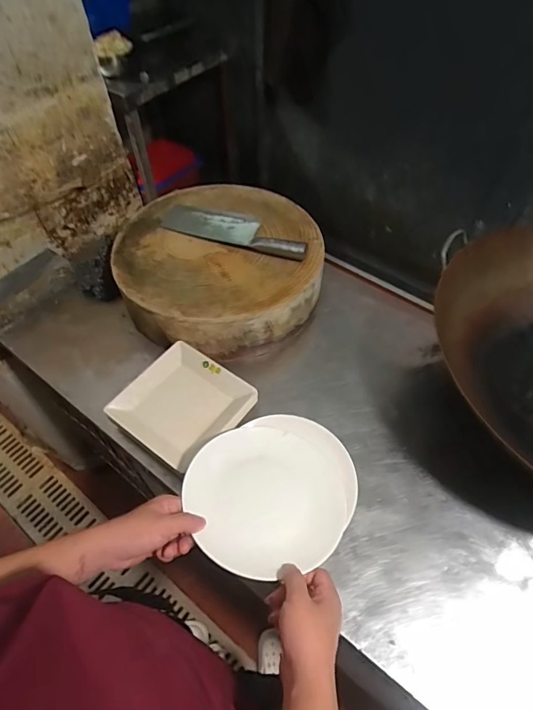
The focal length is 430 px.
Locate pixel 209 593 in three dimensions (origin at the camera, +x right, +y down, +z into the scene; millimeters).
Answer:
(-176, 740, 1306)

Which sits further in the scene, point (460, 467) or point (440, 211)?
point (440, 211)

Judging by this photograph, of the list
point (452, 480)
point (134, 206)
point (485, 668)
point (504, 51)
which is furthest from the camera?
point (504, 51)

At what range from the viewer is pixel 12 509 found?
1504 millimetres

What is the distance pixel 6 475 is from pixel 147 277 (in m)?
1.262

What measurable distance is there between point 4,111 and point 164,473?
0.749m

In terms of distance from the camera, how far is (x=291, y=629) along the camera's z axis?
0.429 m

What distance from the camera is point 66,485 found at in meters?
1.586

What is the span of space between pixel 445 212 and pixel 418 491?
1.494 meters

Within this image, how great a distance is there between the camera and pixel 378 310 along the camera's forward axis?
3.069 ft

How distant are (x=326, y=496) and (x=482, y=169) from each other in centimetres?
154.0

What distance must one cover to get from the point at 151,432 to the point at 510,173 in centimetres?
158.8

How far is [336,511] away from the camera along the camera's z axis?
0.595 m

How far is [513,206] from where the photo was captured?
1.602 metres

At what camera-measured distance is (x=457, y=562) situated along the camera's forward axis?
0.615 m

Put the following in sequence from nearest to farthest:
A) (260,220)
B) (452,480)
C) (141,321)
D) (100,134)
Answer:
1. (452,480)
2. (141,321)
3. (260,220)
4. (100,134)

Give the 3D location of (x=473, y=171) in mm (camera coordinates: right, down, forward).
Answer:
(787, -696, 1657)

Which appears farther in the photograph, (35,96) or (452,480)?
(35,96)

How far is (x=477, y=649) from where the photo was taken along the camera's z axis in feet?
1.818

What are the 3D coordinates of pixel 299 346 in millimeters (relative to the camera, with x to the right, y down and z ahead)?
(66, -17, 866)

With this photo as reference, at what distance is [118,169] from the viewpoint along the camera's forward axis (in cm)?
105.1

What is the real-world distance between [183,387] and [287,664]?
45.4 centimetres

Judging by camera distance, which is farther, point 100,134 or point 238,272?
point 100,134
